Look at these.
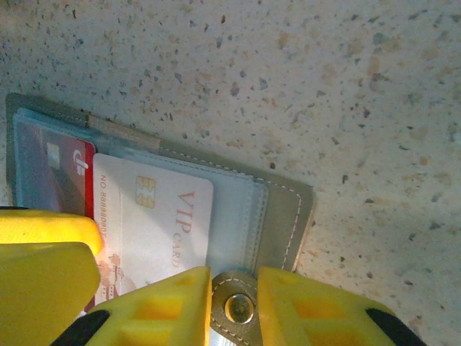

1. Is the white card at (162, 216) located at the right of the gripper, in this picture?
Nope.
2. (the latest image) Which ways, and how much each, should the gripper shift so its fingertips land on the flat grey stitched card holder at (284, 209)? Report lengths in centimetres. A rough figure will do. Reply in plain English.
The three-part move needed to put the fingertips on the flat grey stitched card holder at (284, 209) is 2 centimeters to the right, 2 centimeters up and 1 centimeter forward.
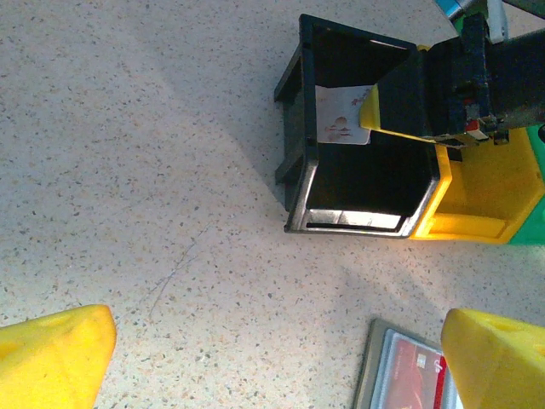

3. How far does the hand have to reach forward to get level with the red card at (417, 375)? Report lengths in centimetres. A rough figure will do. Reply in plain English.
Measured along the approach axis, the fingertips are short of the red card at (417, 375) by 12 centimeters.
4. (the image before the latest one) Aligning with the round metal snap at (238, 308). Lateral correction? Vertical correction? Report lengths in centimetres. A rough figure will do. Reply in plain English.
You point straight at the round metal snap at (238, 308) after moving 0 centimeters to the right and 1 centimeter down.
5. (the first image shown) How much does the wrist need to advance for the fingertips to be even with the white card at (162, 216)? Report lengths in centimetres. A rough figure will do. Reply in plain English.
Along where the gripper points, the separation between its tips and the white card at (162, 216) is 2 centimeters.
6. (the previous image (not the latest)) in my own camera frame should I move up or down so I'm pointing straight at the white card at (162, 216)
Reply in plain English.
In the camera picture, the vertical way to aim at the white card at (162, 216) is up.
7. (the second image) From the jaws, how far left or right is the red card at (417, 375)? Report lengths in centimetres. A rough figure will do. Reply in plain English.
Relative to the jaws, the side-to-side position of the red card at (417, 375) is 12 centimeters to the right.
